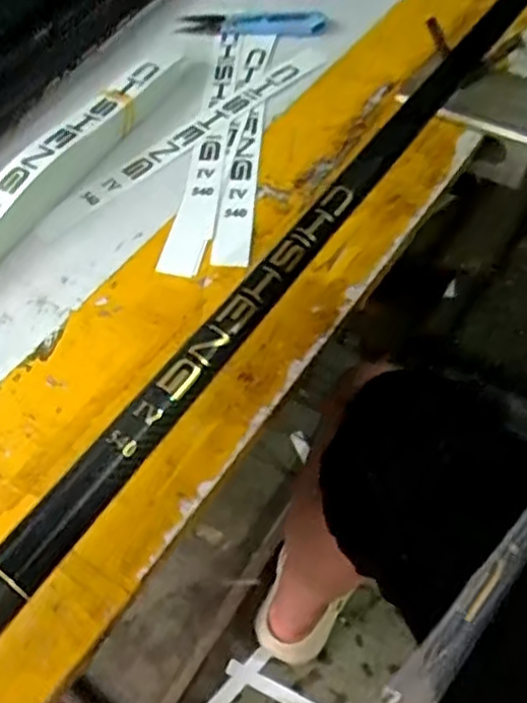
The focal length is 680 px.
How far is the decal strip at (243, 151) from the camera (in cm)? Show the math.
Endpoints: (257, 35), (228, 267)
Real size ~ 13.9 cm
Size in the image = sqrt((257 - 228)**2 + (267 - 35)**2) = 234 px
Depth = focal length * real size / size in the image = 680 * 13.9 / 234 = 40.4 cm
